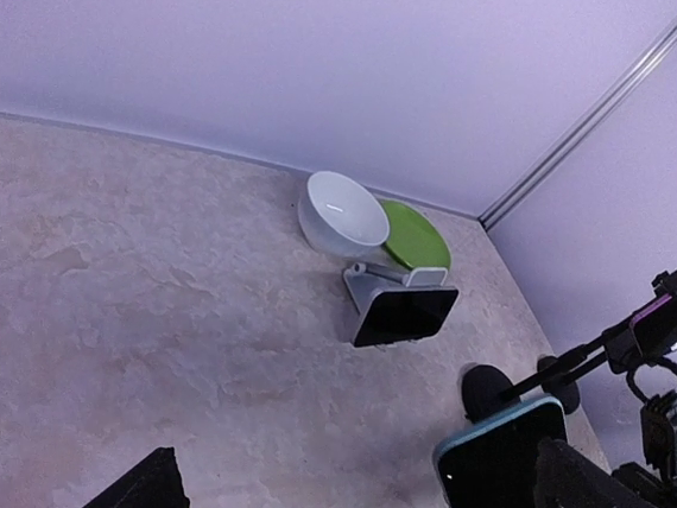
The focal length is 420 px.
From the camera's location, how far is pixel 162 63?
433 millimetres

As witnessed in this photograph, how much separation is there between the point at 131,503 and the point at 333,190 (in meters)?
0.485

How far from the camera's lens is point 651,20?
0.562 metres

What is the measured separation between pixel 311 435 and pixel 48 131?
0.435 m

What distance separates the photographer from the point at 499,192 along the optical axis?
0.883 meters

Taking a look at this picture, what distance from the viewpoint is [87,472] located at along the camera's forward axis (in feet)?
0.747

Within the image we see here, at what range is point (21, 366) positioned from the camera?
24.4 cm

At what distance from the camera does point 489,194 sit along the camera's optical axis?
0.882m

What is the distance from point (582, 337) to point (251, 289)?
0.675 m

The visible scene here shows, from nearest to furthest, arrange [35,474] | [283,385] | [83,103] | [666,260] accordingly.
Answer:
[35,474]
[283,385]
[83,103]
[666,260]

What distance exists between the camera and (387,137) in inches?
25.69

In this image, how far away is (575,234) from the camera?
781mm

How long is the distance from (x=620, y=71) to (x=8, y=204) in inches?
39.59

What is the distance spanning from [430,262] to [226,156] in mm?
343

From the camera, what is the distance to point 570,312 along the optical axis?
0.769 metres

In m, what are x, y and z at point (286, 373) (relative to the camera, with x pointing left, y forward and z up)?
(0.049, 0.381, -0.111)

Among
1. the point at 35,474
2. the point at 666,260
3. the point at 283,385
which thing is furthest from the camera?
the point at 666,260

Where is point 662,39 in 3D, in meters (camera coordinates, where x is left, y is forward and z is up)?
(-0.657, 0.600, 0.448)

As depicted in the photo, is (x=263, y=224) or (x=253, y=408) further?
(x=263, y=224)

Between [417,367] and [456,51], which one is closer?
[417,367]

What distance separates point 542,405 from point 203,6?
48.2 cm

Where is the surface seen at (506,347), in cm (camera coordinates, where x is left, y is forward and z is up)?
(-26.9, 62.6, -14.9)

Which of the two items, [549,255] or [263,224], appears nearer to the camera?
[263,224]
